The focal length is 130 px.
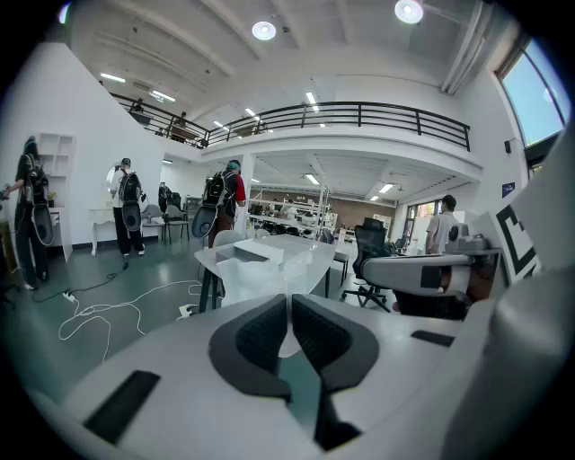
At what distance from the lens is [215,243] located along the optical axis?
0.89m

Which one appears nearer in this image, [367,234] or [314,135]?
[367,234]

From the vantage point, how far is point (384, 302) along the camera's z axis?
4.931ft

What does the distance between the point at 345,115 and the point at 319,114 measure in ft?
1.99

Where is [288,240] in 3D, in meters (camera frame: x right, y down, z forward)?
(0.011, 0.109, 1.332)

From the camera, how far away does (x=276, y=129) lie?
10.277 feet

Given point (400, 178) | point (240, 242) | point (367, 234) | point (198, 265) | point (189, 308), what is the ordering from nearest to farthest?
1. point (240, 242)
2. point (189, 308)
3. point (367, 234)
4. point (198, 265)
5. point (400, 178)

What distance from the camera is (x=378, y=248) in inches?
62.77

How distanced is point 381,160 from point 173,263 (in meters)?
4.74

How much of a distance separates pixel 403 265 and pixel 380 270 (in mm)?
22

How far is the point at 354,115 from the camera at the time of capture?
86.65 inches

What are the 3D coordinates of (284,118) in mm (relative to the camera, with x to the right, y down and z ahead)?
(-88, -2902, 2950)

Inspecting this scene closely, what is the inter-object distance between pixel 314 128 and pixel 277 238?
2484mm

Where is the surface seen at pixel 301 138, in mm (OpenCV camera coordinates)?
(295, -1958, 2602)

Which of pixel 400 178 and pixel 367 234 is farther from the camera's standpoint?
pixel 400 178

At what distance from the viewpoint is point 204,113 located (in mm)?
3542

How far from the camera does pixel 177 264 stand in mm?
1733

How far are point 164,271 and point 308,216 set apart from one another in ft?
8.73

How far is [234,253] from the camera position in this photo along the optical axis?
2.323 ft

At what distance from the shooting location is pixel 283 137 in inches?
105.67

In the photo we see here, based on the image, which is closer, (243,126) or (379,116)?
(379,116)

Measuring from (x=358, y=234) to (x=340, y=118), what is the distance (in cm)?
261.2

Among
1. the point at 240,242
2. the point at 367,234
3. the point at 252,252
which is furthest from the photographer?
the point at 367,234
